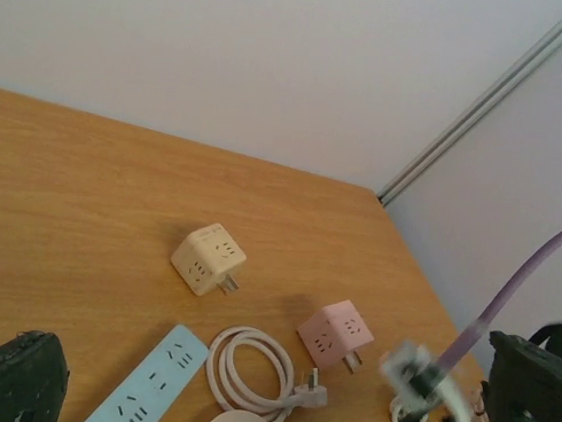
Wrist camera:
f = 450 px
- Trimming the image upward from its lower edge, which of the pink cube at 336,335 or the beige cube at 208,260 is the last to be trimmed off?
- The beige cube
- To touch the beige cube at 208,260 and then the pink cube at 336,335, should the gripper travel to the right or left?
- Right
- If I tell you to grab whichever is farther right in the image, which do you take, the pink cube at 336,335 or the beige cube at 208,260?
- The pink cube
- Which of the beige cube at 208,260 or the pink cube at 336,335 would a wiper moving downward from the image's top border reach sooner?
- The beige cube
